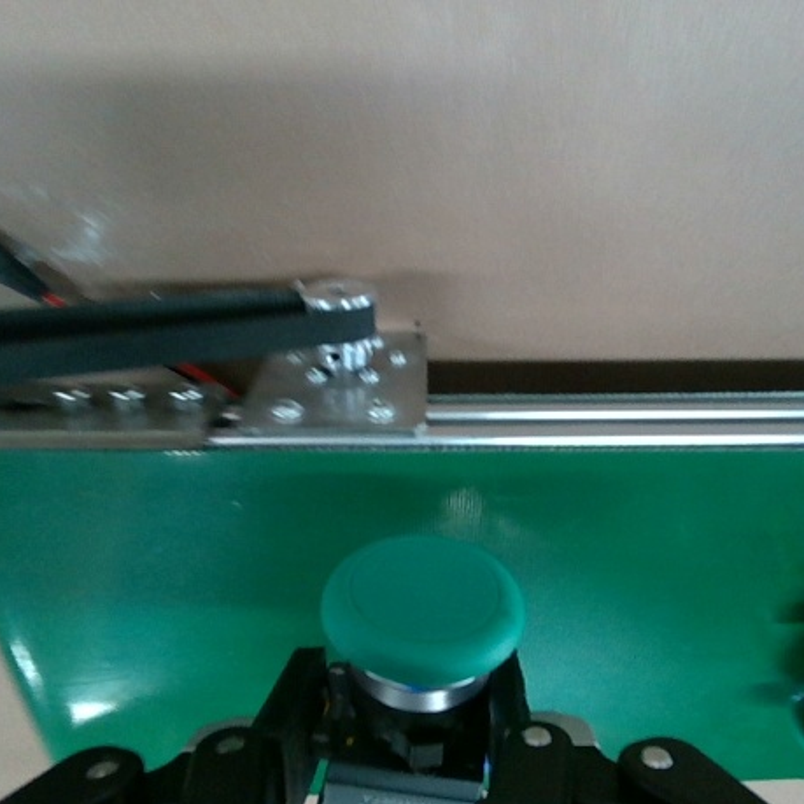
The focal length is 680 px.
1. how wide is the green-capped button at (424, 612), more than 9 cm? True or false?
false
